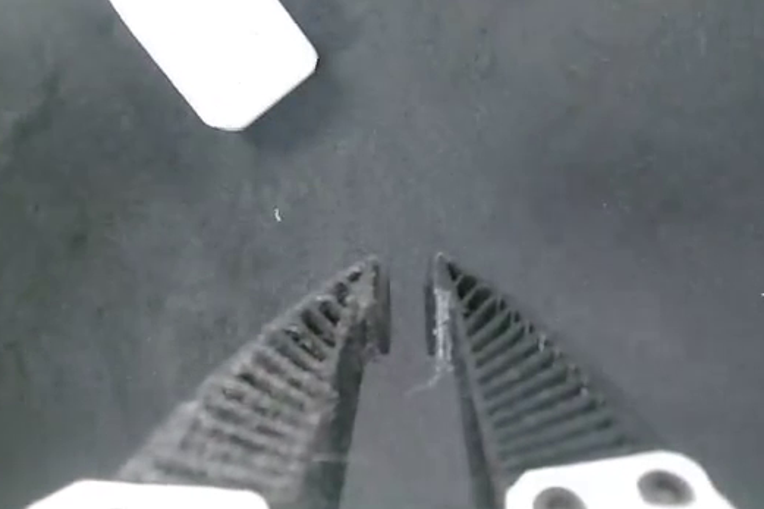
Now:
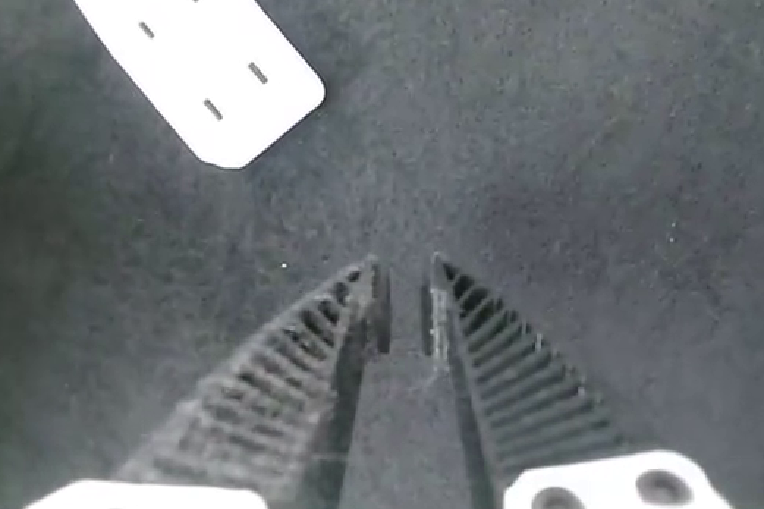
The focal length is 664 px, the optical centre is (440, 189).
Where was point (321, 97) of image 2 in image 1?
[315, 65]
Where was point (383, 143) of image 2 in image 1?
[371, 110]
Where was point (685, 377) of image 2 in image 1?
[635, 328]
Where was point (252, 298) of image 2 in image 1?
[249, 247]
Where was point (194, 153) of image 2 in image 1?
[198, 116]
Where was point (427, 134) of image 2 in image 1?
[411, 103]
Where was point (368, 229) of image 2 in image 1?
[356, 188]
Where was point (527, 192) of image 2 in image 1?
[500, 159]
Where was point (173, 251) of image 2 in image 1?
[178, 202]
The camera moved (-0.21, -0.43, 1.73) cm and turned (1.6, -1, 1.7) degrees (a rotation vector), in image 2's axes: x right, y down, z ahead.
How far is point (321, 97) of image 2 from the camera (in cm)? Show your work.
In image 1: (315, 65)
Lens distortion: small
Corrected for the turn = (315, 65) rotated by (-1.6, 1, -1.7) degrees = (324, 88)
Disparity in y = 88 − 97 = -9 px, too small to triangulate
Estimated depth ≈ 15.3 cm
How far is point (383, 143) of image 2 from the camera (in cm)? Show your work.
In image 1: (371, 110)
Lens distortion: small
Corrected for the turn = (371, 110) rotated by (-1.6, 1, -1.7) degrees = (381, 131)
Disparity in y = 131 − 143 = -12 px
Pixels from centre = 131 − 189 = -58 px
Depth = (focal length × move down − pixels from centre × move ahead) / disparity = (664 × (-0.43) − (-58) × 1.73) / (-12) = (-285.52 − (-100.34)) / (-12) = -185.18 / (-12) = 15.4 cm
